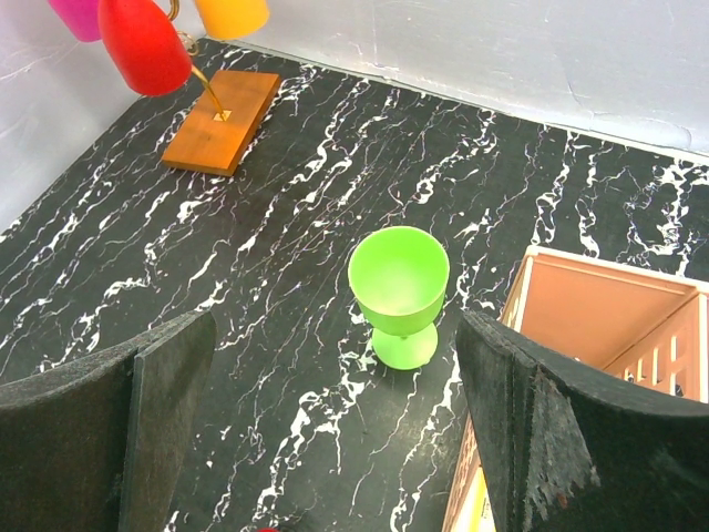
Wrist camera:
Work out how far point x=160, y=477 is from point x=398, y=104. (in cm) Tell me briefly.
roughly 66.5 centimeters

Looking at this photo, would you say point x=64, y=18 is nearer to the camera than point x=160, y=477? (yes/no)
no

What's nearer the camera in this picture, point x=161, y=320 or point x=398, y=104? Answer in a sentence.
Point x=161, y=320 is nearer.

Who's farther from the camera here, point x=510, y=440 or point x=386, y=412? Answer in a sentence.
That would be point x=386, y=412.

